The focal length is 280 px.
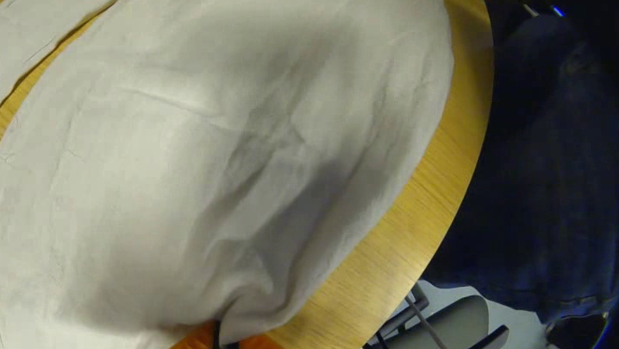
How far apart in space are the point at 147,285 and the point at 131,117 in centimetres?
10.5

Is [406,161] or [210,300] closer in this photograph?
[210,300]

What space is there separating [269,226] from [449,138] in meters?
0.15

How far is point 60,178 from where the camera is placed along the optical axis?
107 mm

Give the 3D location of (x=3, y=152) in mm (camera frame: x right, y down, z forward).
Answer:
(-193, -29, 95)

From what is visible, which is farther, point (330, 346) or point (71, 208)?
point (330, 346)

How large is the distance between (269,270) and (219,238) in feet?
0.10

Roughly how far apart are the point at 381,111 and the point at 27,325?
28.3cm

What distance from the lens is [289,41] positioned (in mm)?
155

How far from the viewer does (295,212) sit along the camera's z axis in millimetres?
139

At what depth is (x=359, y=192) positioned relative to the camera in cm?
14.8

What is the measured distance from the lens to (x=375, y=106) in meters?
0.16

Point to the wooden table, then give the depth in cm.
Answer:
[366, 274], 15.6 cm

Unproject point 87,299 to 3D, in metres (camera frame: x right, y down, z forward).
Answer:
(-0.119, 0.077, 0.100)

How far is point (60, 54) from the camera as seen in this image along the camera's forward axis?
0.12 meters

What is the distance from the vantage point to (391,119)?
0.16m

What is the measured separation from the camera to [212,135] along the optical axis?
134 mm
